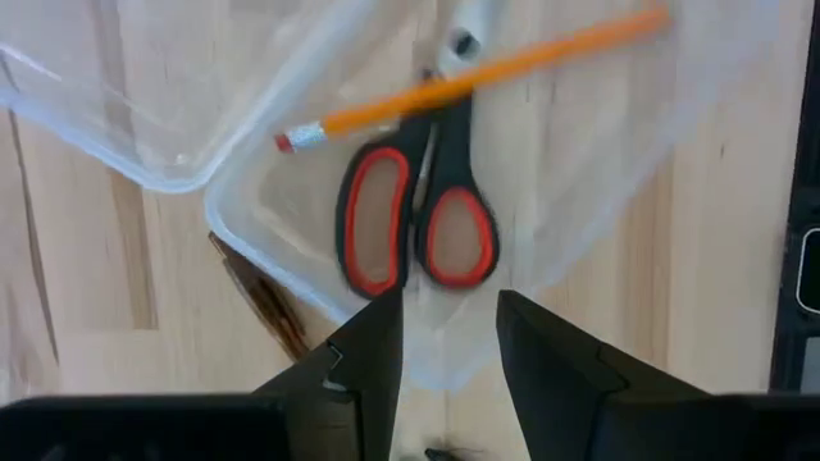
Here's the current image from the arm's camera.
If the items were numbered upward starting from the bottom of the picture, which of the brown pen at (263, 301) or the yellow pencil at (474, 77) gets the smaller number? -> The brown pen.
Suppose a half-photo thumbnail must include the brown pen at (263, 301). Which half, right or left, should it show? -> Left.
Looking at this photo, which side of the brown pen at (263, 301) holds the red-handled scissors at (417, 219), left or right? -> Right.
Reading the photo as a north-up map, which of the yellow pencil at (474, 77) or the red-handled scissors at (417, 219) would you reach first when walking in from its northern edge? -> The yellow pencil.
